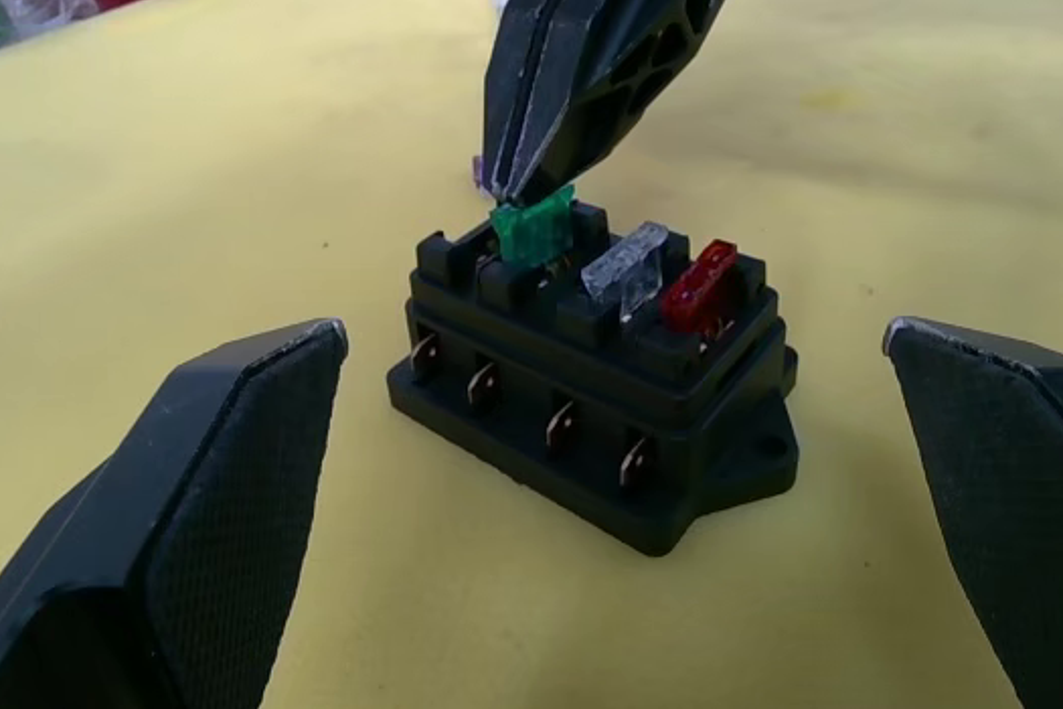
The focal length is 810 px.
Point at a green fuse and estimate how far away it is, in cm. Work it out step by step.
Location: (535, 227)
Opposite edges: (499, 242), (569, 221)
Size in the image = √((569 − 499)² + (242 − 221)²) = 73 px
True size ≈ 1.3 cm
Distance = focal length × true size / size in the image = 810 × 1.3 / 73 = 14.4 cm
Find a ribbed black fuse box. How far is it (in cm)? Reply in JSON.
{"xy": [594, 371], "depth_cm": 13.0}
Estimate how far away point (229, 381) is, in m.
0.074
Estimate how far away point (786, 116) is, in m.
0.257
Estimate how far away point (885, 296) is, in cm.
17.7
